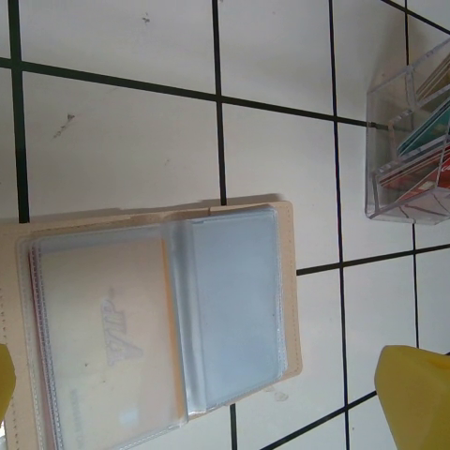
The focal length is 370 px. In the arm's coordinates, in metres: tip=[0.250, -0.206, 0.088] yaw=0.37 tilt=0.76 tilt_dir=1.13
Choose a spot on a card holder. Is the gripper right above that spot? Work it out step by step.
Card holder: pixel (155, 327)
Spot straight below the gripper: (93, 314)
Gap right in the picture ≈ 0.028 m
Gap up in the picture ≈ -0.009 m
Picture right, in the arm's axes = (cos(yaw), sin(yaw)) = (cos(0.37), sin(0.37)) = (0.932, 0.362)
Picture up, in the arm's axes = (-sin(yaw), cos(yaw)) = (-0.362, 0.932)
Move = gap right * picture right + gap up * picture up = 0.028 * (0.932, 0.362) + (-0.009) * (-0.362, 0.932) = (0.029, 0.002) m
Goal = tip + move = (0.250, -0.206) + (0.029, 0.002) = (0.279, -0.204) m
Distance to move = sqrt(0.029^2 + 0.002^2) = 0.029 m
Lined up (within 0.02 m)? 0.029 >= 0.02, so no
